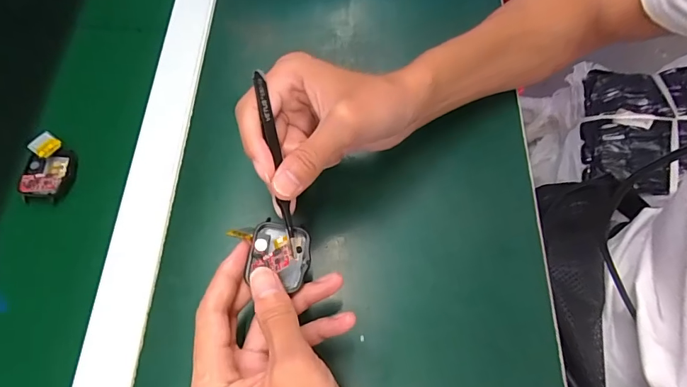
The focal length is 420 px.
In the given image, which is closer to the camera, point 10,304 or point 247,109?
point 247,109

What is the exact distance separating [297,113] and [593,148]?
0.658m

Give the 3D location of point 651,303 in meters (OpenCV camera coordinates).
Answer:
(0.263, 0.093, 0.362)

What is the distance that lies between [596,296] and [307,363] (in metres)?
0.288

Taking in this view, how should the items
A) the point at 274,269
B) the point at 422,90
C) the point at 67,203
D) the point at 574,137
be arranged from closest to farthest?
the point at 274,269
the point at 422,90
the point at 67,203
the point at 574,137

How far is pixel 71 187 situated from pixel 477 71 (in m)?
0.346

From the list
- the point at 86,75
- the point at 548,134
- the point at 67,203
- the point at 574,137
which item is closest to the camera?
the point at 67,203

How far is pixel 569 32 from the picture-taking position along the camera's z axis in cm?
36.4

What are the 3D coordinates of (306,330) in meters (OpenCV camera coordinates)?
(-0.023, 0.086, 0.268)

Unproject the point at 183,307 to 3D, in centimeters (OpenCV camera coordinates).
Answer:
(-11.7, 8.3, 30.9)

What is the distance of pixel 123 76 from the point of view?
396 mm

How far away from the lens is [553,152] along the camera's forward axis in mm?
911

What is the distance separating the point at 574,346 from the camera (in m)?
0.356

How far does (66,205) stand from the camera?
1.150ft

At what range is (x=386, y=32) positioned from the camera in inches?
17.47

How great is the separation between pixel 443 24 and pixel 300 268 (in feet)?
1.095

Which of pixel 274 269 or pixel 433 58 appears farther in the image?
pixel 433 58

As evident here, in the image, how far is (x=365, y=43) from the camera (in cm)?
42.4

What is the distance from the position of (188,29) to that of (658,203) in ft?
2.401

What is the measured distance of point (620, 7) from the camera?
363 millimetres

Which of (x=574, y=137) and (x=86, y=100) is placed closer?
(x=86, y=100)

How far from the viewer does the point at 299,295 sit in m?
0.267

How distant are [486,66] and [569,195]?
20.0 centimetres
